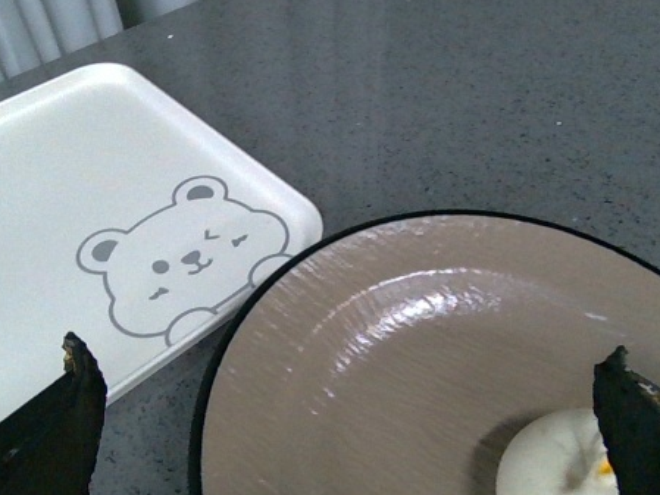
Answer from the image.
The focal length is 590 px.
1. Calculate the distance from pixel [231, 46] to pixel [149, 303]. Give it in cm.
Around 28.6 centimeters.
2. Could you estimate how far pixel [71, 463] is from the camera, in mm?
Around 83 millimeters.
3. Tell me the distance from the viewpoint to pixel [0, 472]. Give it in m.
Around 0.068 meters.
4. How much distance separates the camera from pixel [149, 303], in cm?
Around 31.3 centimeters.
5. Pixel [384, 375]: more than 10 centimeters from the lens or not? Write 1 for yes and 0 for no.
1
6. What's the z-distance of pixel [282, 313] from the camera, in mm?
Around 254 millimeters.
